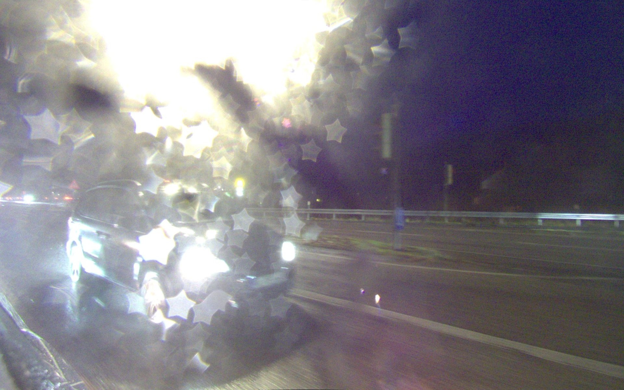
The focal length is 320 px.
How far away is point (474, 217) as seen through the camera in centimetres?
1885

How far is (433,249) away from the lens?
8635 mm

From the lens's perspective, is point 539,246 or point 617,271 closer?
point 617,271

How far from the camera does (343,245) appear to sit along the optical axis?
8694 millimetres

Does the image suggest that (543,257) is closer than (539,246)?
Yes

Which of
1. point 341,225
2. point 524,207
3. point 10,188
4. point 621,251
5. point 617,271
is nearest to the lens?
point 617,271

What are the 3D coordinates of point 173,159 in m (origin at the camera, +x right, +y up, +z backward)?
(-13.82, 3.48, -33.44)

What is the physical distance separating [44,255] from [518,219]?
2512 centimetres

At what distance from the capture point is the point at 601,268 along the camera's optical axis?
257 inches

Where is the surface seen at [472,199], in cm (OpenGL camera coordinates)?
(1409, -44, -2759)

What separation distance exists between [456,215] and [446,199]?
5760 mm

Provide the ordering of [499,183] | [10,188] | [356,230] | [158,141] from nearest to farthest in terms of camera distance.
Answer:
1. [356,230]
2. [499,183]
3. [158,141]
4. [10,188]

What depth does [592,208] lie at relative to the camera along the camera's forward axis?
817 inches

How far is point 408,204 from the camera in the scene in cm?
2634

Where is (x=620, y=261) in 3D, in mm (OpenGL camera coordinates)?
(6915, -1447, -7162)

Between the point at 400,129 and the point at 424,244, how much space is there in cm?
376

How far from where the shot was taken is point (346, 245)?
8625mm

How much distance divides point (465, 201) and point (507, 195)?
2755 millimetres

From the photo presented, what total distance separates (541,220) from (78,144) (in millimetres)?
33556

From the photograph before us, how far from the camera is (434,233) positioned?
13426mm

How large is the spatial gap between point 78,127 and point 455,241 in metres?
29.7

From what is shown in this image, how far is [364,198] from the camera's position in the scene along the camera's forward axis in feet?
91.4
